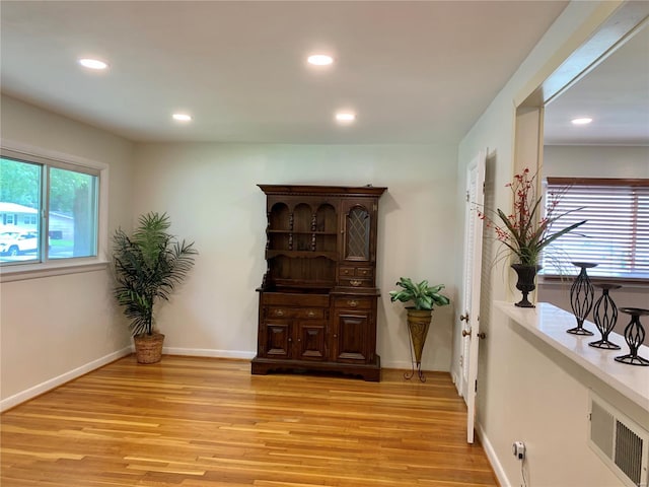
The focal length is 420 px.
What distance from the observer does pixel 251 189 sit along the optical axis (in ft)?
16.3

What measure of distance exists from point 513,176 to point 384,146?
8.29 ft

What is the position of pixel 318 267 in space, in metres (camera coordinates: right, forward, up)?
(-0.06, 4.84, -0.28)

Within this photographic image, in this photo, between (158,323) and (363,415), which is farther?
(158,323)

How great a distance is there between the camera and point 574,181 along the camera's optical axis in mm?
4570

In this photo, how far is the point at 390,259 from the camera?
4.79 metres

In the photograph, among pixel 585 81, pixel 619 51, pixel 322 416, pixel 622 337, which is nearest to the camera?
pixel 622 337

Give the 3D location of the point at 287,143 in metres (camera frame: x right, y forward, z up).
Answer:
(-0.43, 4.87, 1.16)

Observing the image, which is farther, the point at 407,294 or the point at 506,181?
the point at 407,294

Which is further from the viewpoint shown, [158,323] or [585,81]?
[158,323]

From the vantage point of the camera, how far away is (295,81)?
2832 mm

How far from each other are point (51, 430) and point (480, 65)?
3.89 metres

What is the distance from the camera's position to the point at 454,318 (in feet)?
15.1

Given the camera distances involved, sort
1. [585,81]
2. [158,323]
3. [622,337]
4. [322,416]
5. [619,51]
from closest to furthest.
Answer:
[622,337] → [619,51] → [585,81] → [322,416] → [158,323]

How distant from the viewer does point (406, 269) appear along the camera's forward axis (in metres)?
4.77

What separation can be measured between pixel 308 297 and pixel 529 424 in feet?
8.61

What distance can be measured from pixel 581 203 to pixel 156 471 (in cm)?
480

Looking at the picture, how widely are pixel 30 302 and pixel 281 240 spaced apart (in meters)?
2.45

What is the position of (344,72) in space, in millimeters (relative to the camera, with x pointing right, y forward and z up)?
(125, 2637, 1078)

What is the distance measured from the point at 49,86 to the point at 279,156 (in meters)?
2.38

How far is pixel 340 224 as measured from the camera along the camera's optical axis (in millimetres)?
4582

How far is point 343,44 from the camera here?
7.34 feet

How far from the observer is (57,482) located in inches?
98.5
